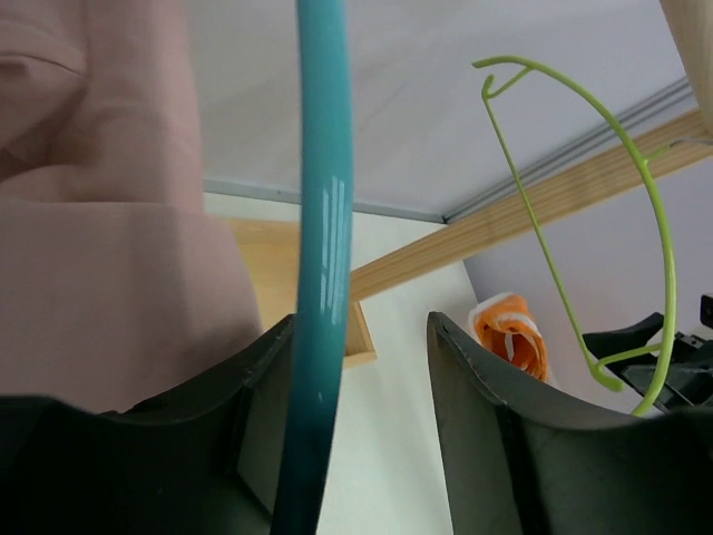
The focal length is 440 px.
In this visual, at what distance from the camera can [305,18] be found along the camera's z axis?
71 millimetres

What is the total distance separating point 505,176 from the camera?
41.67 inches

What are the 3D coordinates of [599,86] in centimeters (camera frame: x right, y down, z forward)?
(43.2, -33.0, 78.3)

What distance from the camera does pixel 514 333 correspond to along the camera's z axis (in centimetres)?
83.9

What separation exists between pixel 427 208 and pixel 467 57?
0.527 meters

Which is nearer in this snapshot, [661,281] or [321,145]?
[321,145]

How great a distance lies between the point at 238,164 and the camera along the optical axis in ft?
2.182

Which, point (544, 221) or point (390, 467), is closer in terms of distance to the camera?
point (544, 221)

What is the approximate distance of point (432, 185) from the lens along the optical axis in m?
0.973

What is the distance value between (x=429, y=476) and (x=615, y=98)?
2.610 ft

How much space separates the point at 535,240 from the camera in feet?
3.478

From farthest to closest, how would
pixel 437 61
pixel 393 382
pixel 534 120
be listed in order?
pixel 534 120 > pixel 393 382 > pixel 437 61

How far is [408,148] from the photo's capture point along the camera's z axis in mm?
783

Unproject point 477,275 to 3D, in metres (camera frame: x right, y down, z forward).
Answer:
(0.304, 0.020, 1.151)

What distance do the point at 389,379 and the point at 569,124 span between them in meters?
0.639

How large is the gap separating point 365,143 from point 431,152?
0.536 feet

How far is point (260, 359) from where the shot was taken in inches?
4.00
